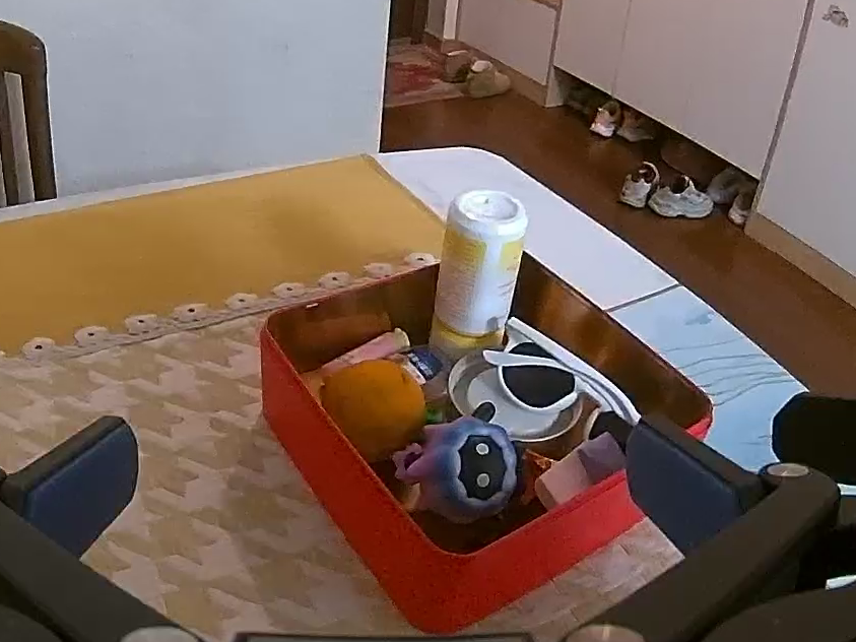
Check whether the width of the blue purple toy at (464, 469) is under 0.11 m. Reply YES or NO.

YES.

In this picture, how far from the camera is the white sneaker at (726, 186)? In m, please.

2.231 m.

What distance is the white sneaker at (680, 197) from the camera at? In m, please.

2.166 m.

